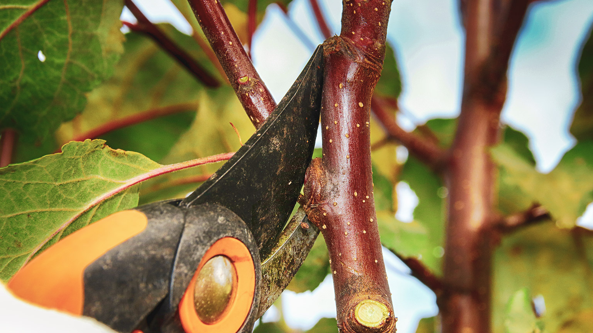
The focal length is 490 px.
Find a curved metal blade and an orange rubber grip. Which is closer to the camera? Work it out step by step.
Curved metal blade: pixel (271, 162), depth ~ 14.1 cm
Orange rubber grip: pixel (73, 262), depth ~ 11.5 cm
Depths: 11.5 < 14.1
Closer to the camera: orange rubber grip
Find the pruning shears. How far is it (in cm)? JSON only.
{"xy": [195, 239], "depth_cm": 12.2}
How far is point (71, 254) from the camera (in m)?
0.12
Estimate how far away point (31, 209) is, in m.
0.15
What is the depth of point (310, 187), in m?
0.15
